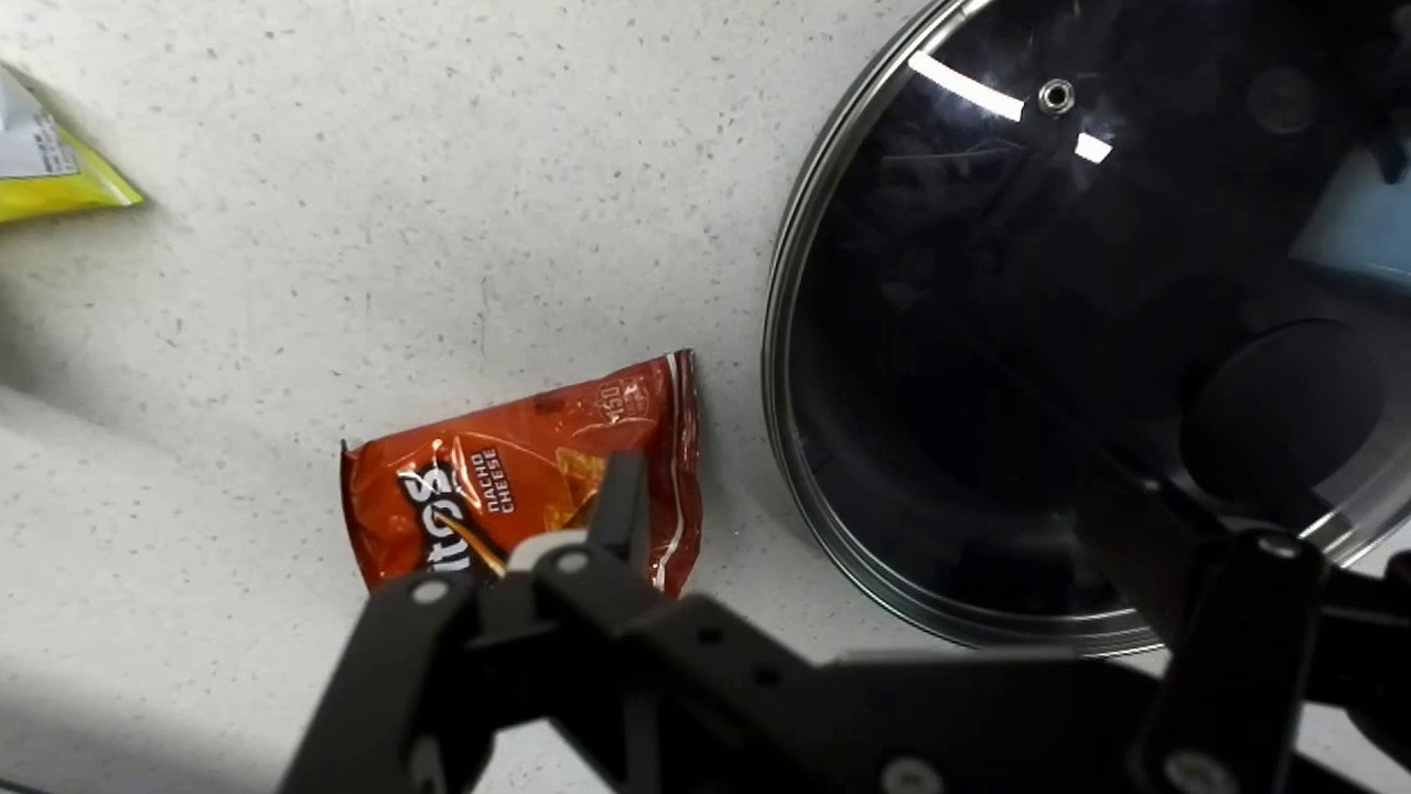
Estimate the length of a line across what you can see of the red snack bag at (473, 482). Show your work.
Actual span ≈ 13.7 cm
Edge pixels: (342, 488), (694, 472)
Span in the image = sqrt((694 - 342)^2 + (488 - 472)^2) = 352 px
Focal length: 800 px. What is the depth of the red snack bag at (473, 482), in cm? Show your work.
Depth = focal length * actual span / span in the image = 800 * 13.7 / 352 = 31.1 cm
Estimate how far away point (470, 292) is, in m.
0.309
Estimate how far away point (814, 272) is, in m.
0.307
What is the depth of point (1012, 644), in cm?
32.9
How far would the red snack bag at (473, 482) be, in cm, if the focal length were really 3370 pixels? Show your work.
Depth = focal length * actual span / span in the image = 3370 * 13.7 / 352 = 131.2 cm
